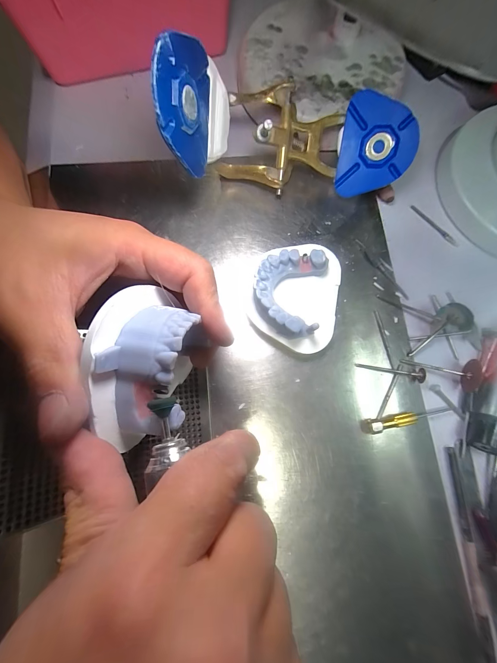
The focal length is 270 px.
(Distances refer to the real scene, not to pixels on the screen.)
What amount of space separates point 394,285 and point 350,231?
5.5cm

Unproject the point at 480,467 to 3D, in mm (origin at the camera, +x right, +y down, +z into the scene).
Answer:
(158, 93, 181)

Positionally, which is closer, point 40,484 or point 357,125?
point 40,484

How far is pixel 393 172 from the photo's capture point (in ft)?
0.650

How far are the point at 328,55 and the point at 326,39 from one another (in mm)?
20

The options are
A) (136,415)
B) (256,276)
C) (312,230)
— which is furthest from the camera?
(312,230)

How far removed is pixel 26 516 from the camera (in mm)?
124

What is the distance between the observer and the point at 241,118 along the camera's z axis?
238 mm

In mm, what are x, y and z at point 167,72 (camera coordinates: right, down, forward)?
(-40, -129, 132)

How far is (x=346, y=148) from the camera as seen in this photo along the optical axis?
0.202 m

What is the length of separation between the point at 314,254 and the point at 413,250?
101mm

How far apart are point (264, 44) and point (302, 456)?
0.365 metres

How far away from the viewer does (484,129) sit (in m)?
0.220

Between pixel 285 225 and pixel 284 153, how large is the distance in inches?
1.97

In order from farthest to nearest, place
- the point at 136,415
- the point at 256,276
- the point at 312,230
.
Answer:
the point at 312,230, the point at 256,276, the point at 136,415

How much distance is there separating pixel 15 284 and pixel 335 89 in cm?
26.1

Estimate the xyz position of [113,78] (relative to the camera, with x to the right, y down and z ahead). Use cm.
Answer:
(-12.2, -22.9, 24.1)

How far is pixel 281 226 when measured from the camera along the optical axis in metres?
0.215

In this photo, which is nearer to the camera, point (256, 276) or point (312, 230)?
point (256, 276)

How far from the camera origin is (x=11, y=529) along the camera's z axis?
0.391 feet

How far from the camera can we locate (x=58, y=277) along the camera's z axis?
4.40 inches

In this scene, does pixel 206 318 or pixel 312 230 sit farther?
pixel 312 230

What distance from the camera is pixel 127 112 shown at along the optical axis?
0.790ft
